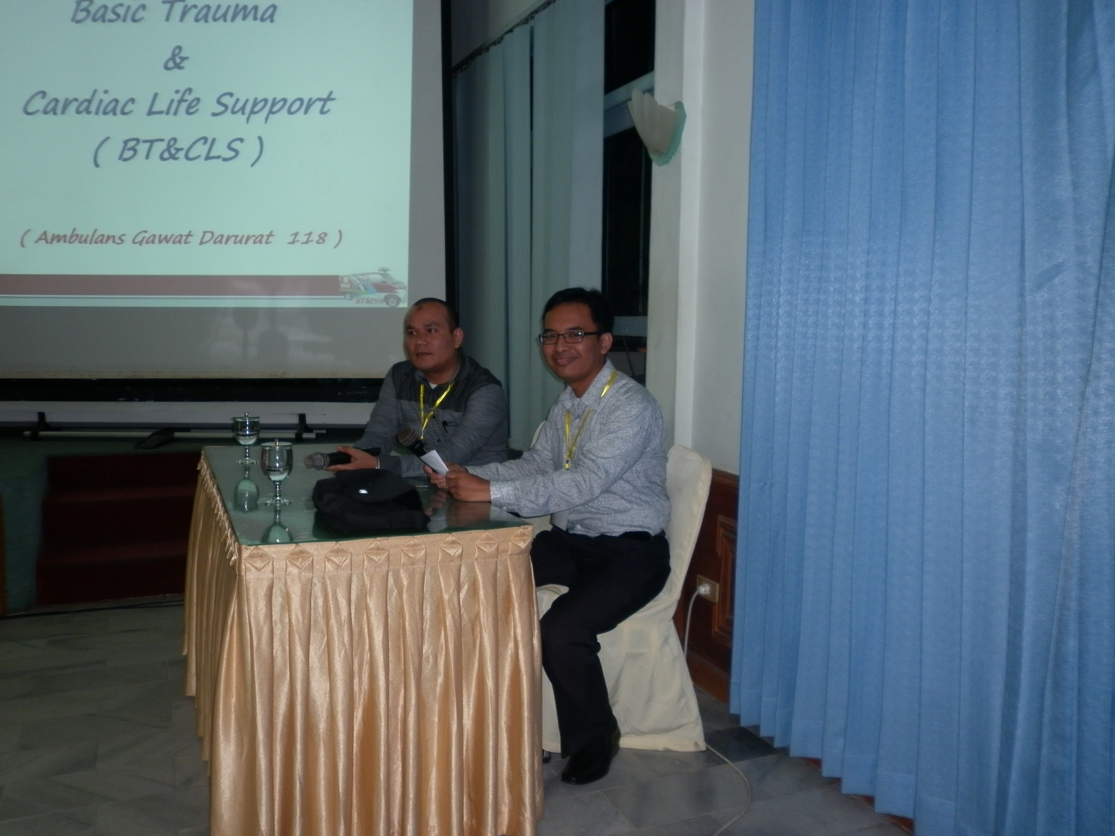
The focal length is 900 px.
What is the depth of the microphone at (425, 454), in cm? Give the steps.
Edge pixels: (398, 430), (448, 470)
True size across the line of sight ≈ 17.6 cm
Size in pixels = √((448 − 398)² + (470 − 430)²) = 64 px
Distance from the camera = focal length × true size / size in pixels = 900 × 17.6 / 64 = 247.5 cm
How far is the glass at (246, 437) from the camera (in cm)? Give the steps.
Edge pixels: (246, 412), (246, 468)
True size across the line of sight ≈ 18.9 cm
Size in pixels = 468 − 412 = 56 px
Distance from the camera = focal length × true size / size in pixels = 900 × 18.9 / 56 = 303.8 cm
